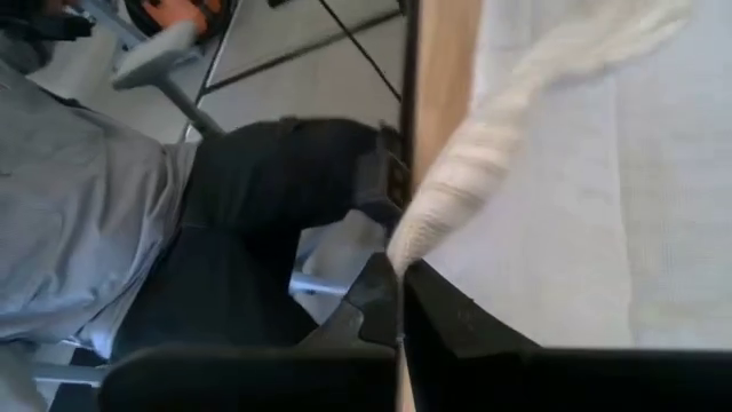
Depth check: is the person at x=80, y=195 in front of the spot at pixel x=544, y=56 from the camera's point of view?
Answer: no
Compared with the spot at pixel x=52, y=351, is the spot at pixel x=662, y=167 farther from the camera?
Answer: no
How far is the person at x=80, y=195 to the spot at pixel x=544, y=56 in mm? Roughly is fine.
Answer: 599
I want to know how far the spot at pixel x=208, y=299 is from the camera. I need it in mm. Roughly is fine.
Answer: 513
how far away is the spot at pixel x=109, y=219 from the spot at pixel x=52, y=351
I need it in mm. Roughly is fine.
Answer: 249
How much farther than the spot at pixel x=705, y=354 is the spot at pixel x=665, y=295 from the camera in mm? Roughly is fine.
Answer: 167
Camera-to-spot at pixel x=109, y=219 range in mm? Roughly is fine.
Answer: 536
